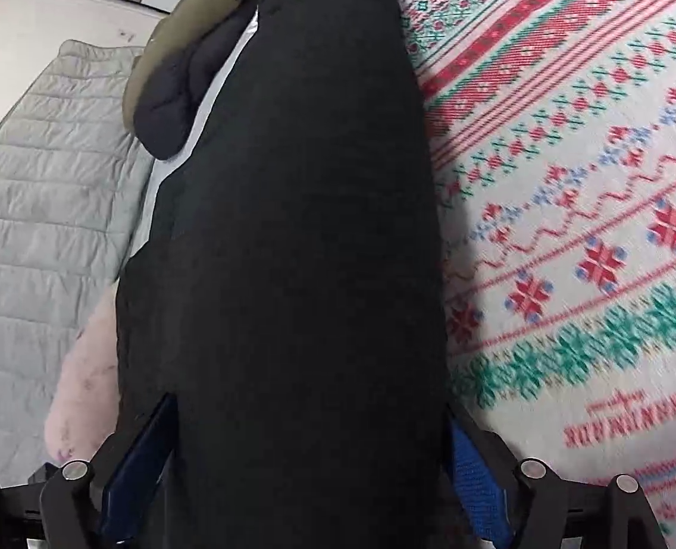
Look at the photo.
### What's the depth to the grey quilted headboard near column 22, row 235?
Measured from the camera, the grey quilted headboard near column 22, row 235 is 69.0 cm away.

### What depth would a depth sensor at the camera report for the pink pillow near column 82, row 384?
The pink pillow near column 82, row 384 has a depth from the camera of 36.4 cm.

### Depth to the bedspread near column 600, row 176, please.
Measured from the camera, the bedspread near column 600, row 176 is 10.1 cm away.

### The point at column 145, row 66 — depth?
The photo places the point at column 145, row 66 at a depth of 69.3 cm.

### quick q: the point at column 447, row 241 farther from cam than the point at column 415, row 407?
yes

### Depth reading at the point at column 429, row 247?
The point at column 429, row 247 has a depth from the camera of 12.3 cm.

### Tell me how far into the scene the point at column 412, row 508 sits, measured from the camera.
The z-distance from the camera to the point at column 412, row 508 is 8.9 cm.

### Distance between the bedspread near column 600, row 176 and the grey quilted headboard near column 22, row 235 please
The distance separating the bedspread near column 600, row 176 and the grey quilted headboard near column 22, row 235 is roughly 107.7 cm.

